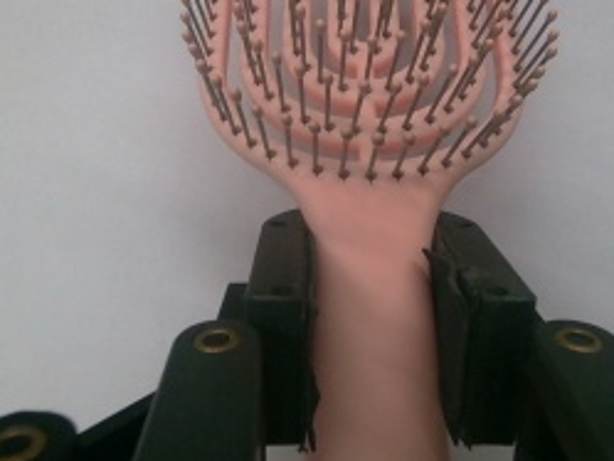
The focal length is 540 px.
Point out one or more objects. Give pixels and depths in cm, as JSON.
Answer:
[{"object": "pink hairbrush", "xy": [368, 85], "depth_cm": 9.1}]

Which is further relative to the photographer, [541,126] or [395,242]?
[541,126]

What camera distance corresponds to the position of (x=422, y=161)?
3.63 inches

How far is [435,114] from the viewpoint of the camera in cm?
9.2

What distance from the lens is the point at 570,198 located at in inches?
5.30

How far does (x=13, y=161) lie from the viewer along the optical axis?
0.151 meters

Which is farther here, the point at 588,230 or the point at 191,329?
the point at 588,230

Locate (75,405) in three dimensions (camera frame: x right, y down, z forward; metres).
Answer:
(-0.053, 0.040, 0.125)

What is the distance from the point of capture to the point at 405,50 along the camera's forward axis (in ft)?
0.314

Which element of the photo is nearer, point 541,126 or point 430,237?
point 430,237

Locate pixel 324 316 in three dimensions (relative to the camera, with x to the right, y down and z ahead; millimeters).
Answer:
(3, 14, 87)

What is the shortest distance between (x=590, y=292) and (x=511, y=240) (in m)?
0.022

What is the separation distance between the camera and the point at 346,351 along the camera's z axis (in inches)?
3.32

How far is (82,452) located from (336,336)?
4.0 cm

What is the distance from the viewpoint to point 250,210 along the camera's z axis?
0.141 m

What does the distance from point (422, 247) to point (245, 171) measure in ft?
0.223

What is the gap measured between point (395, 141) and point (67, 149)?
0.102 meters

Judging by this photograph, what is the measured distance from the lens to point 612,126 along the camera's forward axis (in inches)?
5.57
